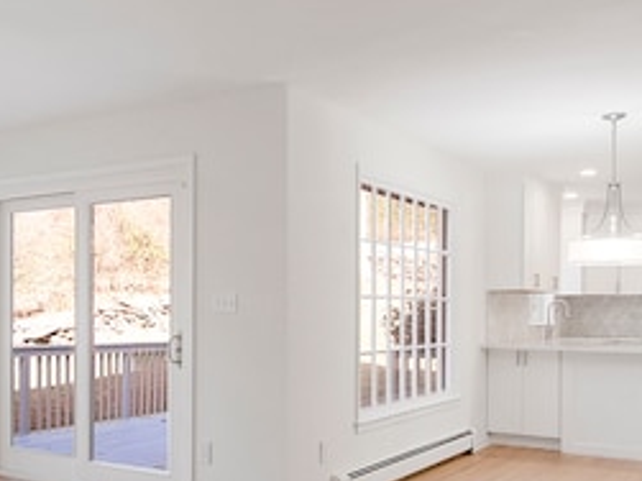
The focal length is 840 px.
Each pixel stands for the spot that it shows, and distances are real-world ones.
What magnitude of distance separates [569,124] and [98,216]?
3155 mm

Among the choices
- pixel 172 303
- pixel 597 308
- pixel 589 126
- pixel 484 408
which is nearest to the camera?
pixel 172 303

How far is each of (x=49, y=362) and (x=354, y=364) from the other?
2161mm

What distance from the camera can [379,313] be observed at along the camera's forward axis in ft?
19.2

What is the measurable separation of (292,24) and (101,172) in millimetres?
2069

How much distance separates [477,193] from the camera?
7.65 meters

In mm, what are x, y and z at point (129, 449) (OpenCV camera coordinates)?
(-1278, 1385, 5383)

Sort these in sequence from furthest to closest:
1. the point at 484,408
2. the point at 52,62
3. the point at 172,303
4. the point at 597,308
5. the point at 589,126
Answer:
the point at 597,308 > the point at 484,408 > the point at 589,126 > the point at 172,303 > the point at 52,62

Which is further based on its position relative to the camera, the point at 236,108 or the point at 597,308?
the point at 597,308

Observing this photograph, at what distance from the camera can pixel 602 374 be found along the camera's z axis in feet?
23.6

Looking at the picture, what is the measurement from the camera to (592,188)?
9091 mm

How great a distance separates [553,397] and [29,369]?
437 cm

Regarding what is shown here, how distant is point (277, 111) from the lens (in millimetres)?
4784

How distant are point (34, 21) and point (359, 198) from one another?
2.50m

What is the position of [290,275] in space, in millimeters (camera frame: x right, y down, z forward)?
(-188, 199, 4725)

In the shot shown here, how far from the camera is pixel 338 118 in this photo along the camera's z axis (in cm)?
532

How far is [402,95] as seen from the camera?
16.8 feet

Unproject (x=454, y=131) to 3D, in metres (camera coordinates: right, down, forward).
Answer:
(0.89, -0.74, 6.17)

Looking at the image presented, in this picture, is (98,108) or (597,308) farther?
(597,308)

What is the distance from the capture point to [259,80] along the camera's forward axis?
4707mm

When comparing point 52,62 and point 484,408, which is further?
point 484,408

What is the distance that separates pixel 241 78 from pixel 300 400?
1.82 m

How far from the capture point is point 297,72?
4.59 m
